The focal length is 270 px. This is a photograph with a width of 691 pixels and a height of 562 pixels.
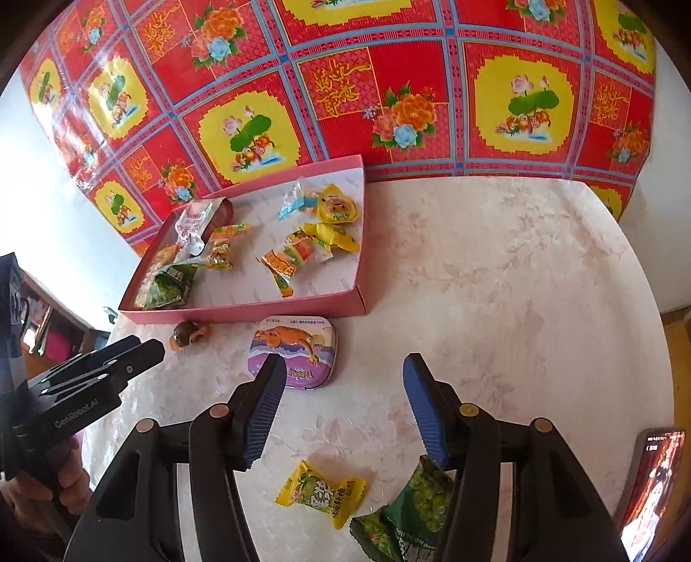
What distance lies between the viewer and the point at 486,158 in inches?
8.89

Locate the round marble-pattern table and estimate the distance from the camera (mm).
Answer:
(496, 302), 159 mm

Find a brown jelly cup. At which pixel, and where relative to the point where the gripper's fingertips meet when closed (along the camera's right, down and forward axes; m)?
(187, 333), offset (-0.136, 0.002, 0.065)

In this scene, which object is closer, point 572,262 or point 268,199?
point 572,262

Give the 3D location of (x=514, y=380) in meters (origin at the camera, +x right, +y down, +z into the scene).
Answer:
(0.100, 0.054, 0.128)

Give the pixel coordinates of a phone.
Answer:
(651, 483)

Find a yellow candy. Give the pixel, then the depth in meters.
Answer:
(322,493), 0.103 meters

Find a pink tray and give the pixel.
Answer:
(258,309)

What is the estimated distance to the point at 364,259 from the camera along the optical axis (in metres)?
0.185

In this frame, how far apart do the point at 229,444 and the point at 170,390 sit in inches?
6.74

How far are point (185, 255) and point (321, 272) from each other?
0.174 metres

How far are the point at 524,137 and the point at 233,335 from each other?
0.334m

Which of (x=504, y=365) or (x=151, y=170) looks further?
(x=151, y=170)

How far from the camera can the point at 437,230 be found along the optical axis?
0.209 metres

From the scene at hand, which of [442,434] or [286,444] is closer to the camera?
[442,434]

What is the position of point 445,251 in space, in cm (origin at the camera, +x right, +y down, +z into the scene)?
(7.6, -2.9, 19.4)

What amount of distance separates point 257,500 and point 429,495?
0.107m

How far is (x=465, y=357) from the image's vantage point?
145 mm

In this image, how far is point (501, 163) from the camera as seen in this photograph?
0.226 meters

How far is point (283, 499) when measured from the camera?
11.0 centimetres

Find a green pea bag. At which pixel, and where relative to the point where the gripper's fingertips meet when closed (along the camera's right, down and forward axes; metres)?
[413,509], offset (0.029, 0.061, -0.046)

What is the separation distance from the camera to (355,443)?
13.3cm

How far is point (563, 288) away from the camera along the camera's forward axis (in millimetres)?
147
